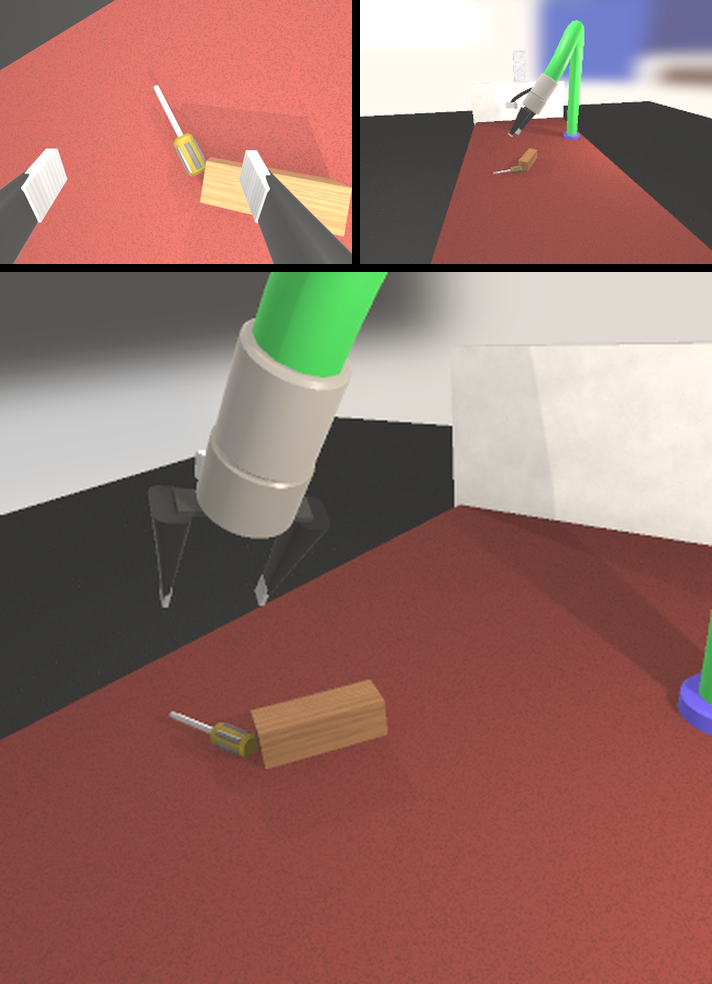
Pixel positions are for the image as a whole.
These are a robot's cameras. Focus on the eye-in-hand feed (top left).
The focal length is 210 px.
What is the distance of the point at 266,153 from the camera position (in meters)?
0.230

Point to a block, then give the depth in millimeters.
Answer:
[304, 186], 185 millimeters

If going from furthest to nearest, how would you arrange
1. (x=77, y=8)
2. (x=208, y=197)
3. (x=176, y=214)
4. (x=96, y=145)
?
1. (x=77, y=8)
2. (x=96, y=145)
3. (x=176, y=214)
4. (x=208, y=197)

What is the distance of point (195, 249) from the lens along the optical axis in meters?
0.248

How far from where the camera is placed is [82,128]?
0.957ft

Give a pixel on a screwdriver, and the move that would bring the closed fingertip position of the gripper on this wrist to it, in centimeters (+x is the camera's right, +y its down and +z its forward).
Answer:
(184, 143), offset (1.9, -0.3, 13.3)

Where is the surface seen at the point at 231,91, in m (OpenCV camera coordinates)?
(0.063, -0.045, 0.241)

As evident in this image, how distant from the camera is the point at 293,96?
0.225 metres

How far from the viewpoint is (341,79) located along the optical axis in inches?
8.40

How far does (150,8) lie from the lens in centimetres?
26.9

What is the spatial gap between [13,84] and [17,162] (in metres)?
0.120

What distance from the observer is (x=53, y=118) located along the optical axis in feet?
1.000

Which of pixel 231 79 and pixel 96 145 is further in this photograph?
pixel 96 145

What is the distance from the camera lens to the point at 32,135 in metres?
0.314

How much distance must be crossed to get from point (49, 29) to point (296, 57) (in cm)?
159.3

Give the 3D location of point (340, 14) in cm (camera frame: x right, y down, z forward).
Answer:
(16.6, -11.9, 21.5)

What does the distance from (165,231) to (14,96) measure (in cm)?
29.8

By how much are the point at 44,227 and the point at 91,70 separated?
23.3 cm

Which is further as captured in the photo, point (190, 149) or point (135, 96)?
point (135, 96)
